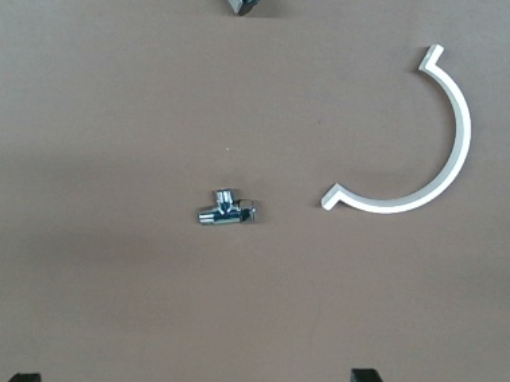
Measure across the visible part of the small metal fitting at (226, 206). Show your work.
Physical size ≈ 3.7 cm
Endpoints: (226, 188), (226, 223)
Size in pixels = 223 - 188 = 35 px
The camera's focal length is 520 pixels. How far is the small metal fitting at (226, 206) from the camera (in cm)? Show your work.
Distance = focal length * physical size / size in pixels = 520 * 3.7 / 35 = 55.0 cm
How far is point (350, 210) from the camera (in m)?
0.56
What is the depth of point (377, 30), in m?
0.52
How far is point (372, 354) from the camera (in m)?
0.59
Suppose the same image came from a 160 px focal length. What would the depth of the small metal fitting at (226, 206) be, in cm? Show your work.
Distance = focal length * physical size / size in pixels = 160 * 3.7 / 35 = 16.9 cm
